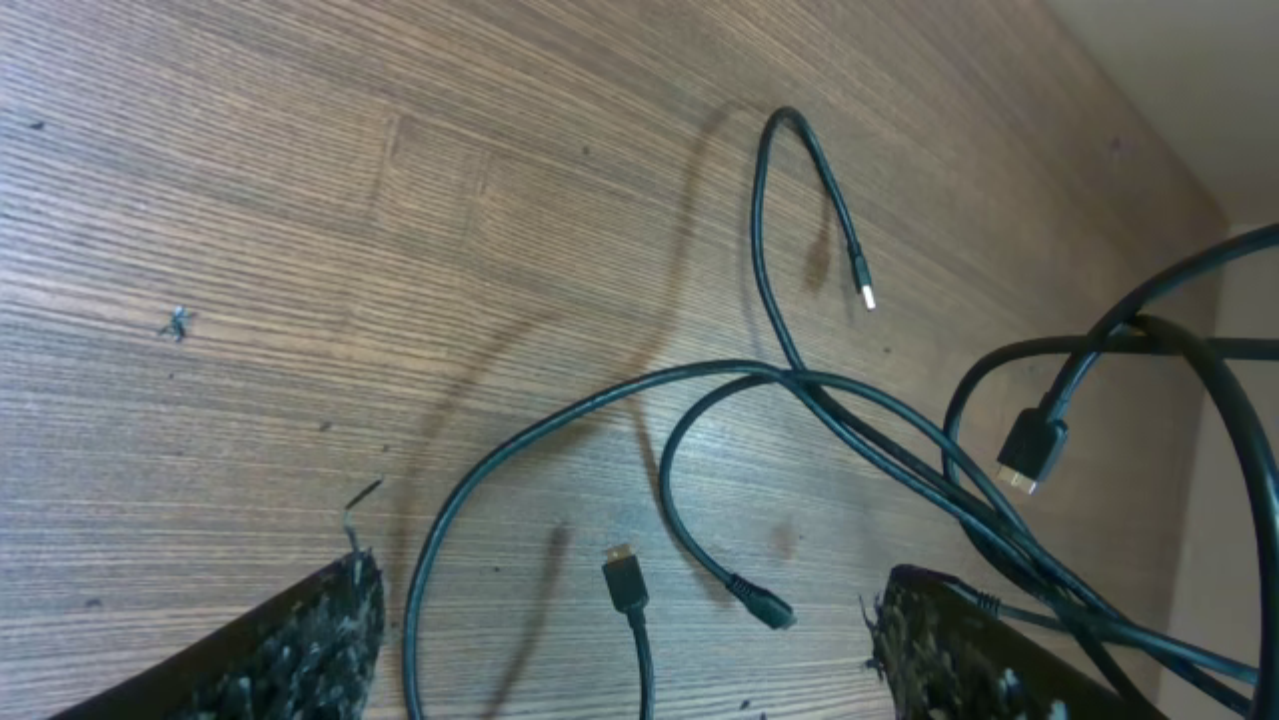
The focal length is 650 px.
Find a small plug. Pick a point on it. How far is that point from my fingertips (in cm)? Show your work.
Where the fingertips would meet: at (633, 591), depth ~ 9.5 cm
Small plug: at (766, 607), depth ~ 32.8 cm
Forward = object depth - fingertip depth = 32.8 - 9.5 = 23.3 cm
Right of the fingertips ~ 6.5 cm
Down from the fingertips ~ 9.1 cm
Straight-line distance = sqrt(forward**2 + right**2 + down**2) = sqrt(23.3**2 + 6.5**2 + 9.1**2) = 25.8 cm
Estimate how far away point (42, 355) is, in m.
0.188
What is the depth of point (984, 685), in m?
0.068
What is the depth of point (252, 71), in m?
0.213
